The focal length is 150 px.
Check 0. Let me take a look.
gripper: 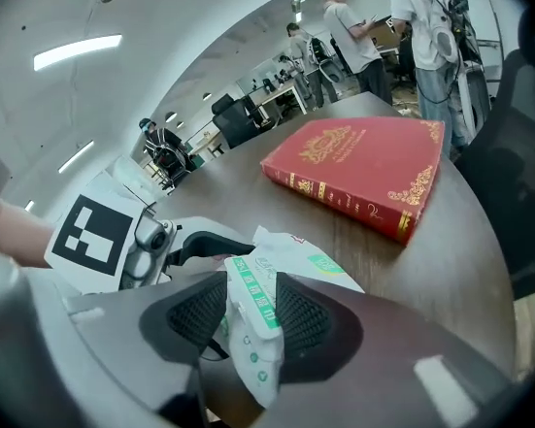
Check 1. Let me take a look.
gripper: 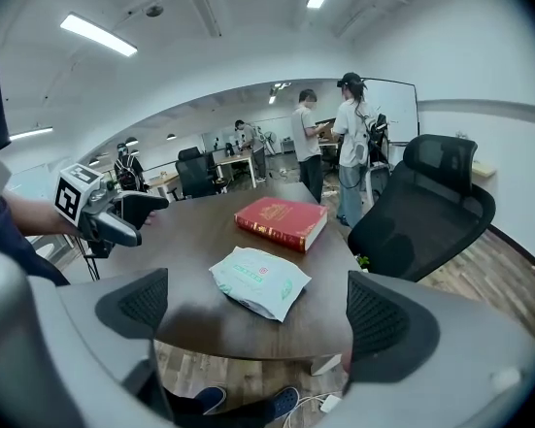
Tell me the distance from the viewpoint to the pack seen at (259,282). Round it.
27 cm.

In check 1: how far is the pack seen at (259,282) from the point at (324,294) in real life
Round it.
13 cm.

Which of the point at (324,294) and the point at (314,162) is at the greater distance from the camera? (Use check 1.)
The point at (314,162).

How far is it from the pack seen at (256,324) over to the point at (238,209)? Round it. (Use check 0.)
25 cm.

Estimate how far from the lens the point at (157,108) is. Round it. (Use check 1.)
217 cm.

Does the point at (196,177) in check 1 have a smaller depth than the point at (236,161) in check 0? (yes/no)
No.

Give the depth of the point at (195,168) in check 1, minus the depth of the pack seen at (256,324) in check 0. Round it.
192 cm.

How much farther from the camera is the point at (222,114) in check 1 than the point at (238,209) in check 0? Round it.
349 cm.

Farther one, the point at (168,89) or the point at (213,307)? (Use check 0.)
The point at (168,89).

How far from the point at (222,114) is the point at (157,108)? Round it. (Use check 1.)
209 cm.

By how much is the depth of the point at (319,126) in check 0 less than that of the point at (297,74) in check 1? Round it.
188 cm.

